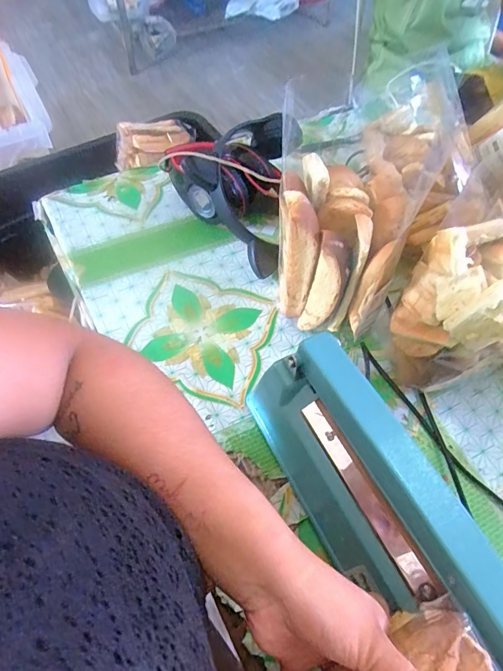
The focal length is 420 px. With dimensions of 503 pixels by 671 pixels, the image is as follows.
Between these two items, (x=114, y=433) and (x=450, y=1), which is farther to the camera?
(x=450, y=1)

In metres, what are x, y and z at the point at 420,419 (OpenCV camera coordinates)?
(0.178, 0.088, 0.446)

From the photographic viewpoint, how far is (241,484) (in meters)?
0.254

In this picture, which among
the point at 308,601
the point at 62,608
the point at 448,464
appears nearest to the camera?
the point at 62,608

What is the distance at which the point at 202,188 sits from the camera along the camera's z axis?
51.0cm

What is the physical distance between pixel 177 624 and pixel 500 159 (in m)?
0.584

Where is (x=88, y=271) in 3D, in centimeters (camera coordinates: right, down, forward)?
(-19.7, -7.8, 51.0)

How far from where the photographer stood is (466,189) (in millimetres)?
469

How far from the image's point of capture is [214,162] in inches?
18.63

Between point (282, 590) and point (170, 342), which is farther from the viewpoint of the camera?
point (170, 342)

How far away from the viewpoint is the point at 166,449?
0.852 ft

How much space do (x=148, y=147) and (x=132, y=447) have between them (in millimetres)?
894

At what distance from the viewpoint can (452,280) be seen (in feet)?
1.188

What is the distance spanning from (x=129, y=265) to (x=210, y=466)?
33.5 centimetres

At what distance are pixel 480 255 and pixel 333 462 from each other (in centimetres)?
21.7

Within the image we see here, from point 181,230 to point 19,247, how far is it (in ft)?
2.336

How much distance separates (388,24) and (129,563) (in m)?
1.115

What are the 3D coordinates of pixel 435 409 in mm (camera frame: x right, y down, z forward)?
(195, 79, 450)

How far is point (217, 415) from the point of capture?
423mm

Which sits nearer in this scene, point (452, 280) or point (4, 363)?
point (4, 363)

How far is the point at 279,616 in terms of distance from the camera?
0.228 metres

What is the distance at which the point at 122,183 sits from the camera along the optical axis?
0.584 metres

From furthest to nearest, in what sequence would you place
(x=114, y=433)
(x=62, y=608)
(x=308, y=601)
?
(x=114, y=433) > (x=308, y=601) > (x=62, y=608)
